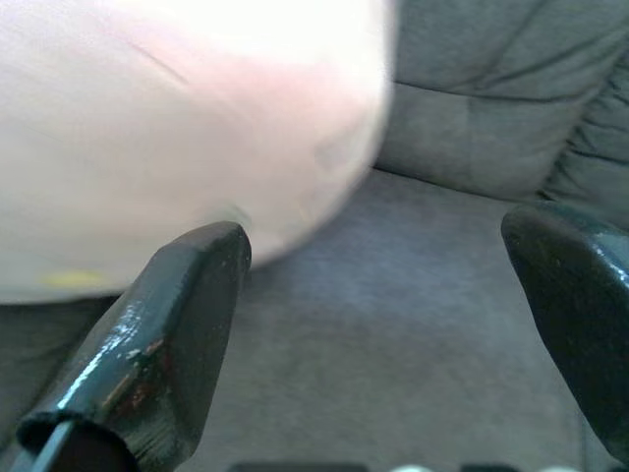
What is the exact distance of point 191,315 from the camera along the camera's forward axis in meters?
0.06

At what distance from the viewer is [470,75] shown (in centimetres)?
48.1

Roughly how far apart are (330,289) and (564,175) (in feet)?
1.18

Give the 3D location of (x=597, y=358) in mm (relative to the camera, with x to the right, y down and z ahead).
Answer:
(49, 23, 69)

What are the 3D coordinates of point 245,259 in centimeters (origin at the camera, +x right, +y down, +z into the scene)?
(-1.8, 0.8, 10.0)

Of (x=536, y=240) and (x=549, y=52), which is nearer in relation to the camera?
(x=536, y=240)

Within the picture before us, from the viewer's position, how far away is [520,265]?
0.10 meters

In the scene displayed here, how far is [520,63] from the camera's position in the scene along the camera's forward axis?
46.7cm

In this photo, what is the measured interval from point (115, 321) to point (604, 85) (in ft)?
1.91

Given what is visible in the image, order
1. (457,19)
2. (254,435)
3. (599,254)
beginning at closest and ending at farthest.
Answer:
1. (599,254)
2. (254,435)
3. (457,19)

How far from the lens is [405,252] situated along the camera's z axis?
458 mm

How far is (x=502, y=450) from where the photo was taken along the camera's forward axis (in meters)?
0.34

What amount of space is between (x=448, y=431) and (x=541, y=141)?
0.37 metres

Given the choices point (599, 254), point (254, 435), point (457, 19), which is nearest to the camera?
point (599, 254)

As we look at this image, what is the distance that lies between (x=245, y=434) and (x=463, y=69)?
458 millimetres

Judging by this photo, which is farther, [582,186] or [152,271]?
[582,186]

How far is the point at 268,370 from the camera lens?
355 mm

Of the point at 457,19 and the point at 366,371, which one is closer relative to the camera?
the point at 366,371

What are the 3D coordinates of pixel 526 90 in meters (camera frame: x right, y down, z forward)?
(0.253, -0.164, 0.480)

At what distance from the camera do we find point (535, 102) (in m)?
0.48

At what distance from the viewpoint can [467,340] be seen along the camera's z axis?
39.3 cm

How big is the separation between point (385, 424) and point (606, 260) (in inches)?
12.49

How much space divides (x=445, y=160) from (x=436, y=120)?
0.183 ft
